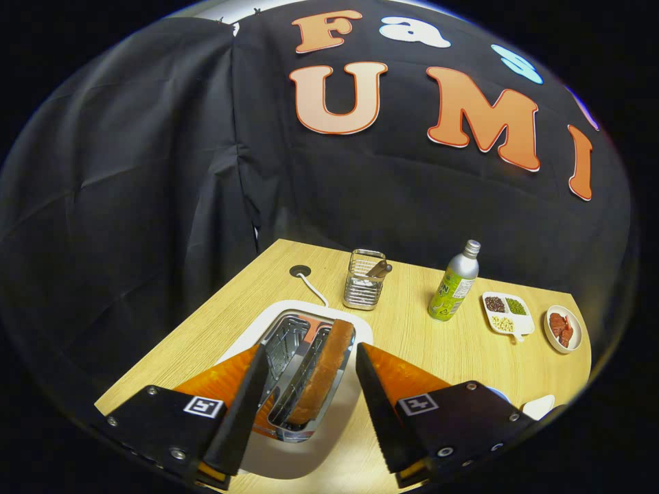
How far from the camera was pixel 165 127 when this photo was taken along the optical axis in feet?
1.473

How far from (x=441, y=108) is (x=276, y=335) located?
70.4 cm

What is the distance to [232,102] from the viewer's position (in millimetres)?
624

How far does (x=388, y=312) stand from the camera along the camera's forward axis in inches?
17.70

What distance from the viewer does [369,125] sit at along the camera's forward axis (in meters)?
0.578

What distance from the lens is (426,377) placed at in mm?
90

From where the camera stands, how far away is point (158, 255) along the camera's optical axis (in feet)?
1.872

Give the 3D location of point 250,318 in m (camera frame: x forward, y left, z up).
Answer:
(0.410, 0.156, -0.165)

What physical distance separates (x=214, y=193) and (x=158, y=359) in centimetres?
66.4

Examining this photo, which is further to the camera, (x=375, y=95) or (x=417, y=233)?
(x=417, y=233)

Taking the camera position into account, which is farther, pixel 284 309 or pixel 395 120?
pixel 395 120

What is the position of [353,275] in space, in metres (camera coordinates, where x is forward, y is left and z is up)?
(0.432, -0.048, -0.063)

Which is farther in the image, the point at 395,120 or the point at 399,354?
the point at 395,120

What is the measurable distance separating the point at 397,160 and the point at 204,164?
0.639 m

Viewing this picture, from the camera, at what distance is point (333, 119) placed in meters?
0.613

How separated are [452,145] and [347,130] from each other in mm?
321

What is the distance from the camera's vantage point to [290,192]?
0.861 metres

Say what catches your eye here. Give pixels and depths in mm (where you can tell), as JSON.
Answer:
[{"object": "white toaster", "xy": [306, 323], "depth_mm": 216}, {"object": "wire basket", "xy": [364, 281]}, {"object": "white plate", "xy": [539, 406]}, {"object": "green bottle", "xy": [454, 292], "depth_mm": 383}]
